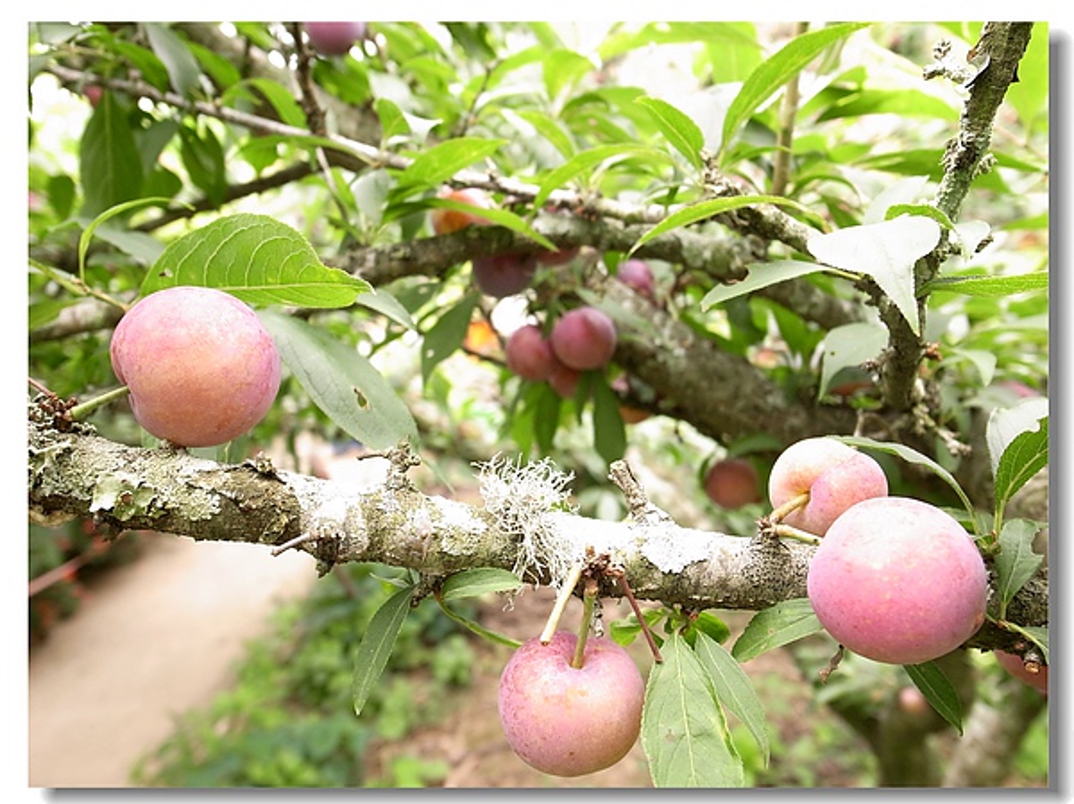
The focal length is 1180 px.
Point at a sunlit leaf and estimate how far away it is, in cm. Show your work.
Location: (686, 726)
Edge pixels: (664, 641), (702, 786)
Apparent size = √((702 - 664)² + (786 - 641)²) = 150 px
Real size ≈ 3.8 cm
Distance = focal length · real size / apparent size = 1180 · 3.8 / 150 = 29.9 cm
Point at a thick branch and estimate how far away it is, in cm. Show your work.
Location: (414, 529)
Edge pixels: (34, 471), (1044, 615)
Apparent size = √((1044 - 34)² + (615 - 471)²) = 1020 px
Real size ≈ 27.7 cm
Distance = focal length · real size / apparent size = 1180 · 27.7 / 1020 = 32.0 cm
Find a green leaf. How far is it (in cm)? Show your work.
Location: (255, 265)
Edge pixels: (165, 251), (367, 283)
Apparent size = √((367 - 165)² + (283 - 251)²) = 205 px
Real size ≈ 5.9 cm
Distance = focal length · real size / apparent size = 1180 · 5.9 / 205 = 34.0 cm
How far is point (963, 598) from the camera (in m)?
0.285
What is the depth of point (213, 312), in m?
0.316
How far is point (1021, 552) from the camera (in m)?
0.325
